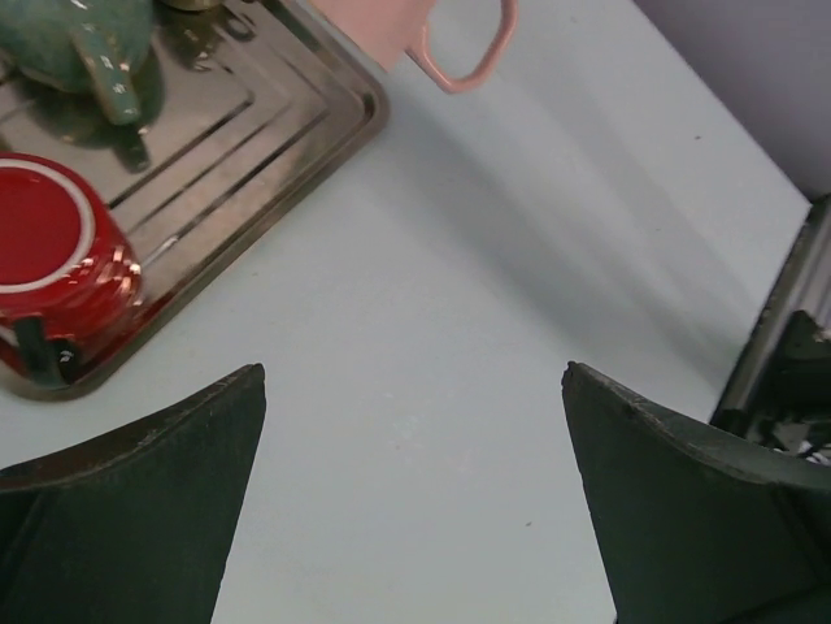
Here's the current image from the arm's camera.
To slide the pink handle at (462, 55) away from the red mug at (53, 260), which way do I push it, right or left, from the camera's view?
(A) left (B) right
-> B
Consider two claims. First: the pink handle at (462, 55) is farther from the lens than the red mug at (53, 260). Second: the red mug at (53, 260) is farther from the lens than the pink handle at (462, 55). Which one is correct, the second claim or the first claim?
(A) the first claim (B) the second claim
-> A
In the picture, if the pink handle at (462, 55) slid a little to the left, would the sideways gap between the pink handle at (462, 55) and the red mug at (53, 260) widen?
(A) yes (B) no
-> B
